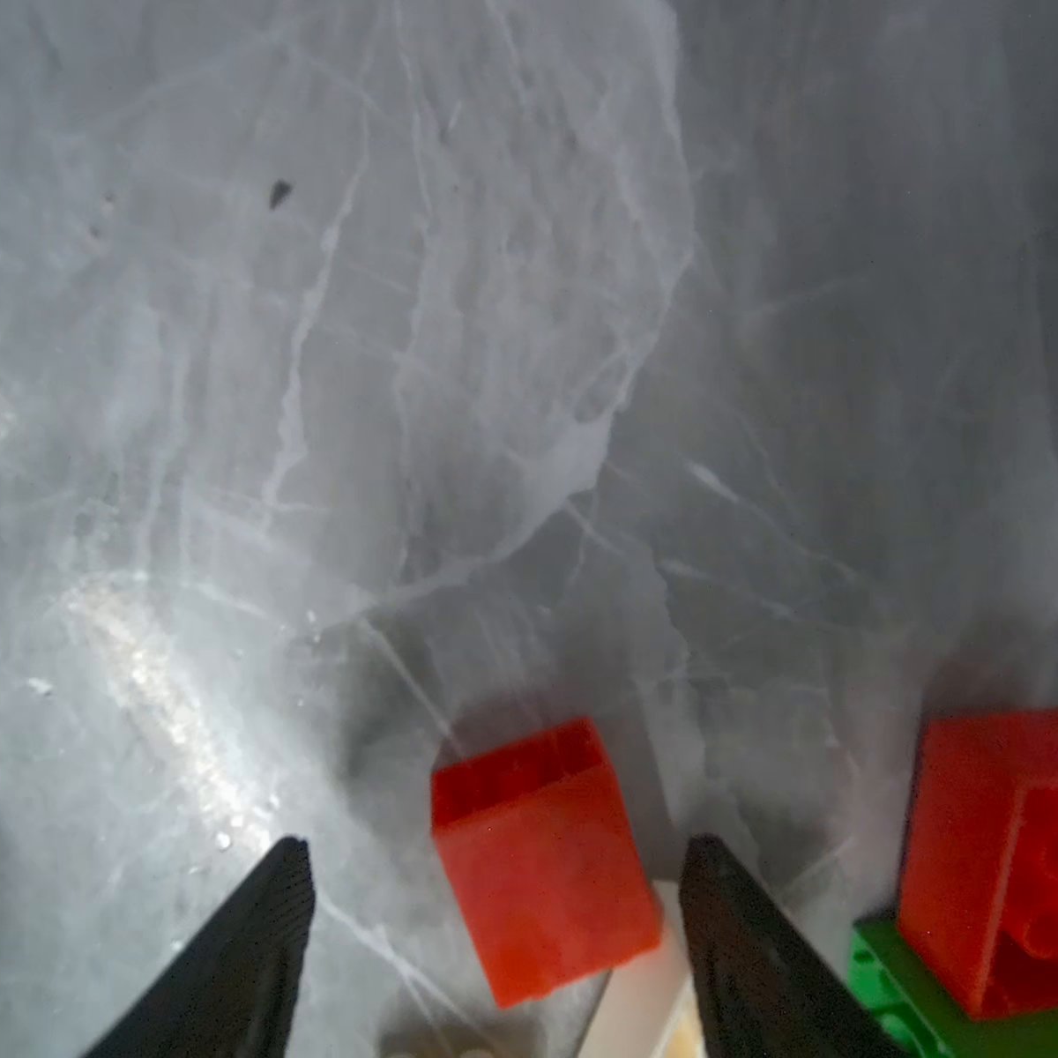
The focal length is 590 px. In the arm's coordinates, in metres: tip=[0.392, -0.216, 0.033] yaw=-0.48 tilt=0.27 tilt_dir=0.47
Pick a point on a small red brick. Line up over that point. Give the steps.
Small red brick: at (542, 860)
Going straight down, the gripper lands at: (501, 863)
Gap right in the image ≈ 0.007 m
Gap up in the image ≈ 0.000 m
Image right, in the arm's axes = (cos(yaw), sin(yaw)) = (cos(-0.48), sin(-0.48)) = (0.887, -0.462)
Image up, in the arm's axes = (-sin(yaw), cos(yaw)) = (0.462, 0.887)
Move = gap right × image right + gap up × image up = 0.007 × (0.887, -0.462) + 0.000 × (0.462, 0.887) = (0.006, -0.003) m
Goal = tip + move = (0.392, -0.216) + (0.006, -0.003) = (0.398, -0.219) m
Length of the move = √(0.006² + (-0.003)²) = 0.007 m
Already lined up (within 0.02 m)? 0.007 < 0.02, so yes
